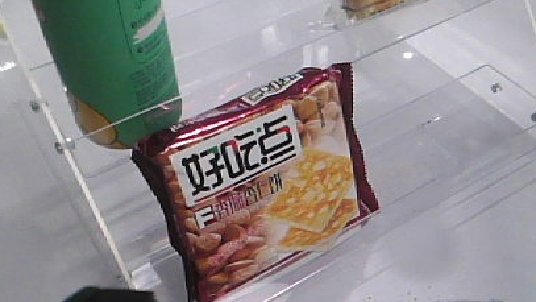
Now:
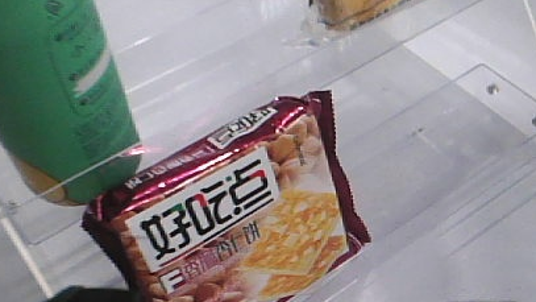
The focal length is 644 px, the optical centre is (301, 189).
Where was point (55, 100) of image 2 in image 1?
[118, 45]
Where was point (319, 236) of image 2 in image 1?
[334, 197]
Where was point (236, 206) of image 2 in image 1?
[263, 156]
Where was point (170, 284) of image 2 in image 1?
[202, 220]
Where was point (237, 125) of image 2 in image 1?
[267, 88]
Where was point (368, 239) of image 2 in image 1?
[377, 207]
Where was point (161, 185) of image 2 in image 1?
[200, 130]
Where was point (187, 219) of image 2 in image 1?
[221, 162]
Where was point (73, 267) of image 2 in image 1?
[107, 221]
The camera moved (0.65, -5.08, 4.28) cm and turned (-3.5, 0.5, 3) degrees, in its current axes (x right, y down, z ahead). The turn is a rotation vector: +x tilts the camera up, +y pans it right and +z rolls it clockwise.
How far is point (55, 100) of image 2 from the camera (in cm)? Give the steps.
Match in image 1: (118, 45)
Lens distortion: small
Without the rotation = (118, 45) rotated by (3.5, -0.5, -3) degrees = (101, 13)
Disparity in y = 13 - 100 = -87 px
Pixels from centre = 13 - 189 = -176 px
Depth = (focal length · move down - pixels from centre · move ahead) / disparity = (644 · (-5.08) - (-176) · 4.28) / (-87) = (-3271.52 - (-753.28)) / (-87) = -2518.24 / (-87) = 28.9 cm
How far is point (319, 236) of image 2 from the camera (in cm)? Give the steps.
Match in image 1: (334, 197)
Lens distortion: small
Without the rotation = (334, 197) rotated by (3.5, -0.5, -3) degrees = (328, 156)
Disparity in y = 156 - 236 = -80 px
Pixels from centre = 156 - 189 = -33 px
Depth = (focal length · move down - pixels from centre · move ahead) / disparity = (644 · (-5.08) - (-33) · 4.28) / (-80) = (-3271.52 - (-141.24)) / (-80) = -3130.28 / (-80) = 39.1 cm
